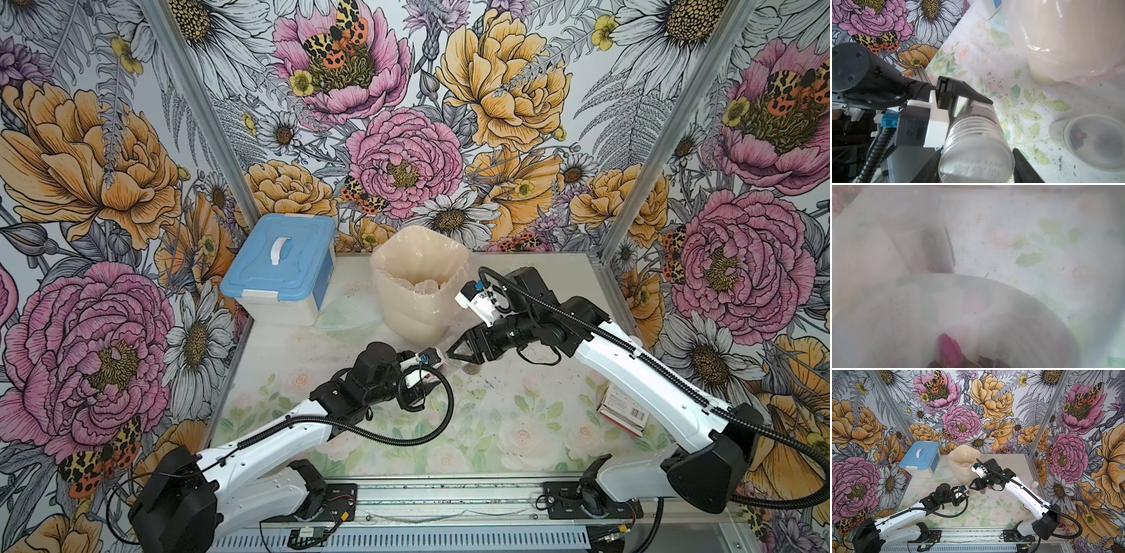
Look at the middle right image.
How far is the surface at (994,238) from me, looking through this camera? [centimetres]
Approximately 33.1 centimetres.
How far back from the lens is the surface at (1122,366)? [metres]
It's roughly 0.237 metres from the lens.
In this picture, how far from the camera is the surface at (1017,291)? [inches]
Estimated at 12.1 inches.
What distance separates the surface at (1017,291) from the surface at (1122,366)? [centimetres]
~14.7 centimetres
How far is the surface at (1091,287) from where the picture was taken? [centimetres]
30.3 centimetres from the camera.
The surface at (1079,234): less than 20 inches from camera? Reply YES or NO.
YES
